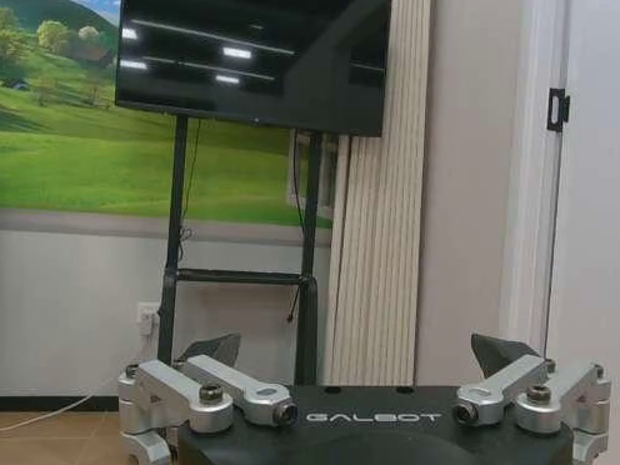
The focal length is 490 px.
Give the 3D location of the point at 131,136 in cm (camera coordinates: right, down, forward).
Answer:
(-69.2, -37.3, 193.6)

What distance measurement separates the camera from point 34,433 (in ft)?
5.703

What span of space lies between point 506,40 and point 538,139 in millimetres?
375

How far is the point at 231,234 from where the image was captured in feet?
6.628

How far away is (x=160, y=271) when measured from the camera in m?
1.977

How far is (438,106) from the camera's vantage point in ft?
6.424

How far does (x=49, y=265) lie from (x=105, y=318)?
0.948 ft

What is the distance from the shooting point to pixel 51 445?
166.5 centimetres

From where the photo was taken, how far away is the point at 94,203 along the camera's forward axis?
192.3 centimetres

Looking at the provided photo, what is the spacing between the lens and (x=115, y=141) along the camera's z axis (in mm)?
1927

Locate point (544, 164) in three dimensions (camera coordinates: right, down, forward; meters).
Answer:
(0.689, -0.200, 1.402)

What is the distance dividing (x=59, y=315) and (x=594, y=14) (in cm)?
212.3

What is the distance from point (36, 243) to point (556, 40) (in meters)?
1.929

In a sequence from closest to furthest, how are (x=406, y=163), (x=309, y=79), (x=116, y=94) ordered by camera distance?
(x=116, y=94) < (x=309, y=79) < (x=406, y=163)

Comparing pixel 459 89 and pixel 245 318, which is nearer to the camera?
pixel 459 89

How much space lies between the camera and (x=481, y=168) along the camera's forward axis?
5.352ft

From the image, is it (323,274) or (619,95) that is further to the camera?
(323,274)

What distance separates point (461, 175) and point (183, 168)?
102.7 cm

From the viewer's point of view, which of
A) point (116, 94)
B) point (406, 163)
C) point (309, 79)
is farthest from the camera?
point (406, 163)

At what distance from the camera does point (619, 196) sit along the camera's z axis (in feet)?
4.806

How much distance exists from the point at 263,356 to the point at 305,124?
972 millimetres

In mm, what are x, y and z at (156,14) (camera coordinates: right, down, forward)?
(-519, -743, 1679)

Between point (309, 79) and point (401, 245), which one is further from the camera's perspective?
point (401, 245)
